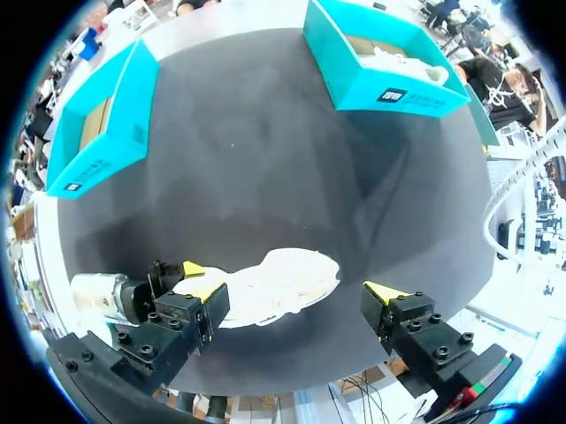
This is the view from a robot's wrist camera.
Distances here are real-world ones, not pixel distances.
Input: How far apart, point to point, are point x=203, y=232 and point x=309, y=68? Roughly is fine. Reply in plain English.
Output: Just about 42cm.
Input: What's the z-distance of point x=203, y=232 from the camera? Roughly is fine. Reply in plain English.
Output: Looks like 31cm.
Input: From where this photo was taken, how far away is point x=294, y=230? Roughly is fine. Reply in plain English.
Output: I'd estimate 33cm.
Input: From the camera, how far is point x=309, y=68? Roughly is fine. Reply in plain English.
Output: It's about 33cm away.
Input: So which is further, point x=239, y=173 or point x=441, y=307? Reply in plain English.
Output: That's point x=441, y=307.
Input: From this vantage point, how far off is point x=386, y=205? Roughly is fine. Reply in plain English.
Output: Roughly 35cm from the viewpoint.
